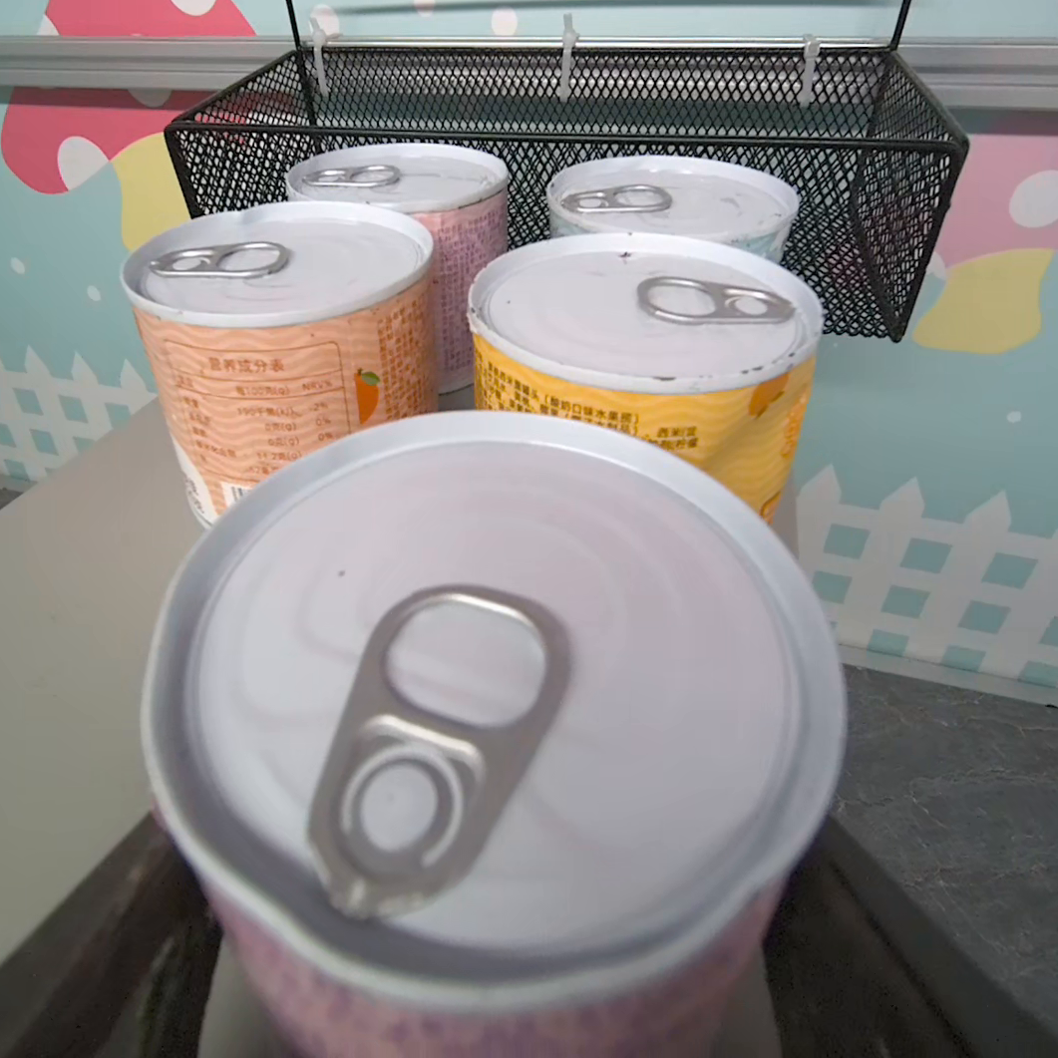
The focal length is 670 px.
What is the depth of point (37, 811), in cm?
12.0
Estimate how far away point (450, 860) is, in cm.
6.4
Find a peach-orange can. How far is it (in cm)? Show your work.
Location: (280, 299)
Edges: (156, 385), (431, 301)
Span in the image = sqrt((431 - 156)^2 + (385 - 301)^2) = 288 px
Physical span ≈ 6.6 cm
Depth = focal length * physical span / span in the image = 670 * 6.6 / 288 = 15.4 cm
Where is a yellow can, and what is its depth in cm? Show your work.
Location: (653, 337)
Edges: (478, 277), (806, 404)
Span in the image = sqrt((806 - 478)^2 + (404 - 277)^2) = 352 px
Physical span ≈ 7.5 cm
Depth = focal length * physical span / span in the image = 670 * 7.5 / 352 = 14.3 cm
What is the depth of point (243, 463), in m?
0.158
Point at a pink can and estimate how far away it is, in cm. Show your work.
Location: (494, 681)
Edges: (143, 734), (844, 734)
Span in the image = 844 - 143 = 701 px
Physical span ≈ 7.6 cm
Depth = focal length * physical span / span in the image = 670 * 7.6 / 701 = 7.3 cm
